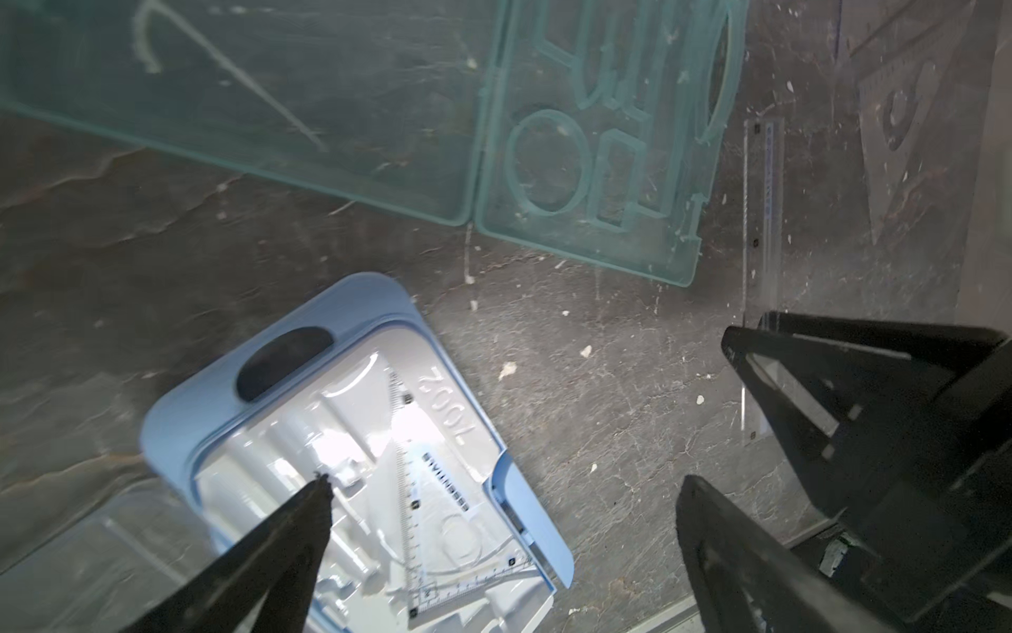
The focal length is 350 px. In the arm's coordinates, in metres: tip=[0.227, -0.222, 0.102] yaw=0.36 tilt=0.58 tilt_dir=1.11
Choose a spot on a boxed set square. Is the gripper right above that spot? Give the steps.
Boxed set square: at (432, 492)
Spot straight below the gripper: (440, 414)
Gap right in the image ≈ -0.004 m
Gap up in the image ≈ -0.035 m
Image right, in the arm's axes = (cos(yaw), sin(yaw)) = (cos(0.36), sin(0.36)) = (0.936, 0.352)
Image up, in the arm's axes = (-sin(yaw), cos(yaw)) = (-0.352, 0.936)
Move = gap right · image right + gap up · image up = -0.004 · (0.936, 0.352) + (-0.035) · (-0.352, 0.936) = (0.009, -0.034) m
Target = tip + move = (0.227, -0.222) + (0.009, -0.034) = (0.236, -0.256) m
Length of the move = √(0.009² + (-0.034)²) = 0.035 m
Lined up (within 0.02 m)? 0.035 ≥ 0.02, so no
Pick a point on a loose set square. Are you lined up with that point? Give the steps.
Loose set square: at (875, 136)
Spot straight below the gripper: (440, 414)
Gap right in the image ≈ 0.400 m
Gap up in the image ≈ 0.169 m
Image right, in the arm's axes = (cos(yaw), sin(yaw)) = (cos(0.36), sin(0.36)) = (0.936, 0.352)
Image up, in the arm's axes = (-sin(yaw), cos(yaw)) = (-0.352, 0.936)
Move = gap right · image right + gap up · image up = 0.400 · (0.936, 0.352) + 0.169 · (-0.352, 0.936) = (0.315, 0.299) m
Target = tip + move = (0.227, -0.222) + (0.315, 0.299) = (0.542, 0.077) m
Length of the move = √(0.315² + 0.299²) = 0.434 m
Lined up (within 0.02 m)? 0.434 ≥ 0.02, so no
